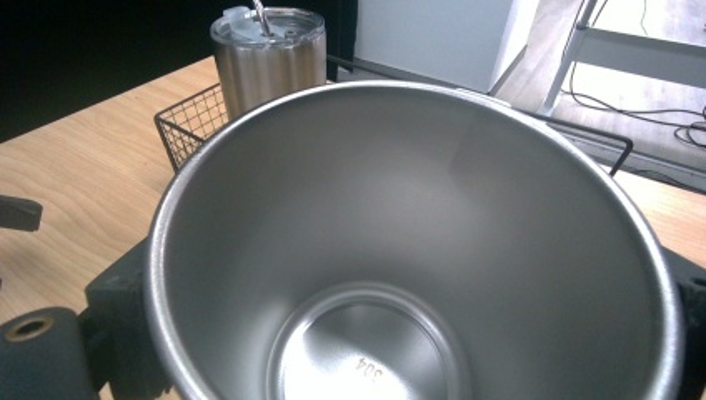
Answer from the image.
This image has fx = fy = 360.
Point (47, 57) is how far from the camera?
Estimated at 79.6 cm.
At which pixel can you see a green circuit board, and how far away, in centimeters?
This photo doesn't show any green circuit board.
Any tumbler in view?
yep
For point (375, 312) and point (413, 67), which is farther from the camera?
The farther one is point (413, 67).
